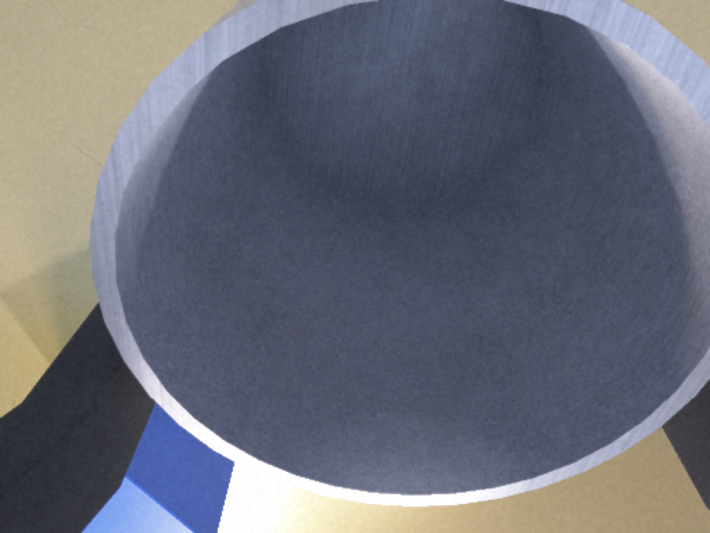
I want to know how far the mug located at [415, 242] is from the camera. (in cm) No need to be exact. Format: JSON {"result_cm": 16}
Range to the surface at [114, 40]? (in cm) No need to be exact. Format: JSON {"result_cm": 16}
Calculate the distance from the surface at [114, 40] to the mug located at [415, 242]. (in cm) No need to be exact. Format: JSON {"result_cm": 10}
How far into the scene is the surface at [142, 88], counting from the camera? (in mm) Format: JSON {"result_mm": 167}
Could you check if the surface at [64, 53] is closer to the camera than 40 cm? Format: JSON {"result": true}
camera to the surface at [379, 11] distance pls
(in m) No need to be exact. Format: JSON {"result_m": 0.15}
